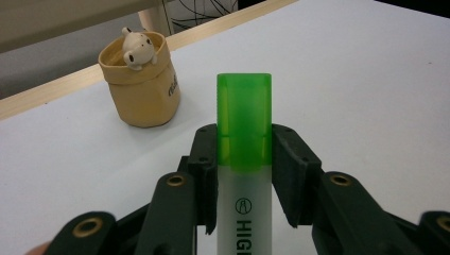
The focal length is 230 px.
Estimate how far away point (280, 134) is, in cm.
9.1
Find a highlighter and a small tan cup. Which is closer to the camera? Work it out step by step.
Highlighter: pixel (244, 88), depth ≈ 8.9 cm
Small tan cup: pixel (144, 89), depth ≈ 22.7 cm
Comparison: 8.9 < 22.7
Answer: highlighter
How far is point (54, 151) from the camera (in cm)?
25.6
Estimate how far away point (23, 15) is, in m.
1.167
